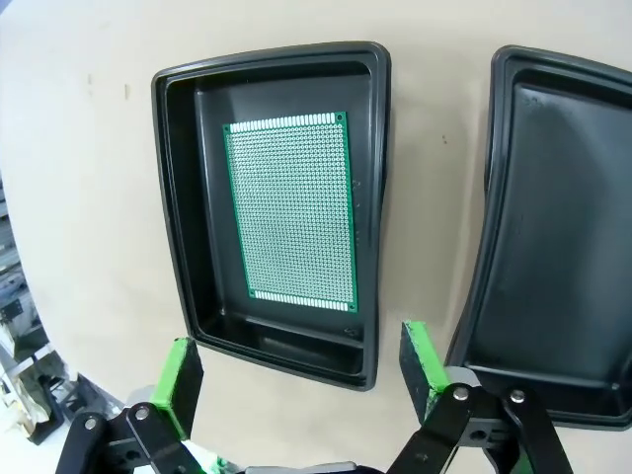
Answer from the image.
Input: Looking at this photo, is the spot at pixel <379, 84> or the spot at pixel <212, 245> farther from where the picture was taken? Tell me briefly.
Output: Farther: the spot at pixel <212, 245>
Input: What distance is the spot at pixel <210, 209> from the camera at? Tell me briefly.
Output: That's 23.2 cm.
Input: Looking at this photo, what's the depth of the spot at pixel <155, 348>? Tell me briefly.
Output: Estimated at 33.0 cm.
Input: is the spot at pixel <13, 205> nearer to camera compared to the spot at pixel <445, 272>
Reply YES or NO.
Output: NO
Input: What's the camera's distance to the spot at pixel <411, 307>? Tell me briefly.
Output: That's 20.3 cm.
